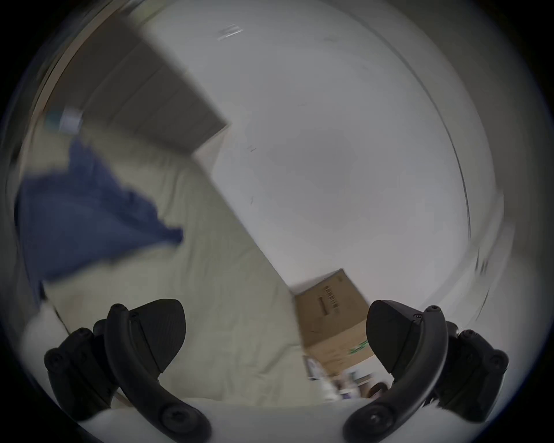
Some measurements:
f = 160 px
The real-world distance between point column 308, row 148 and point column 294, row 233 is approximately 0.67 m.
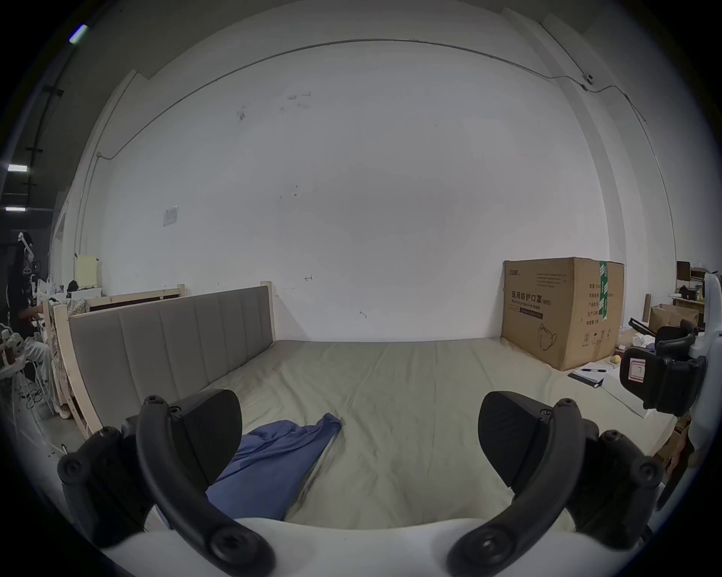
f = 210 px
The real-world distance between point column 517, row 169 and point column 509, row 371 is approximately 1.36 m.
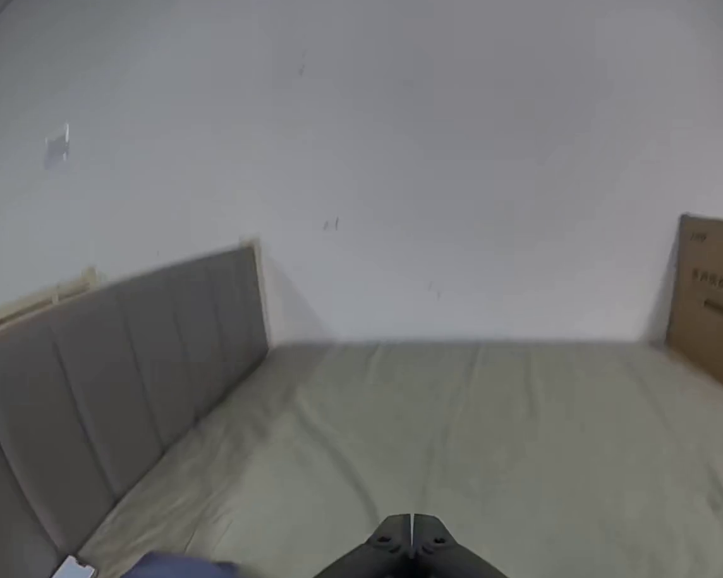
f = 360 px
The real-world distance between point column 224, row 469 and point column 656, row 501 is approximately 0.75 m.
